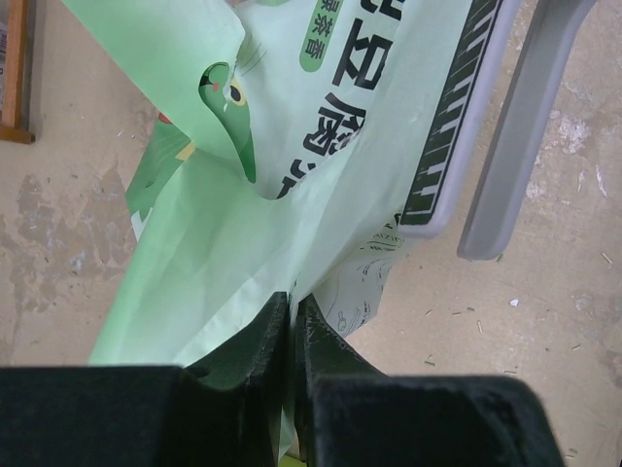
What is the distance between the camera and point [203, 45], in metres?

0.174 metres.

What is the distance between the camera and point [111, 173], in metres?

0.324 metres.

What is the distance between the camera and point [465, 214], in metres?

0.275 metres.

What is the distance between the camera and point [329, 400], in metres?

0.032 metres.

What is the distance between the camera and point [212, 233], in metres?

0.176 metres.

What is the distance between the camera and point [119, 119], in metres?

0.318 metres.

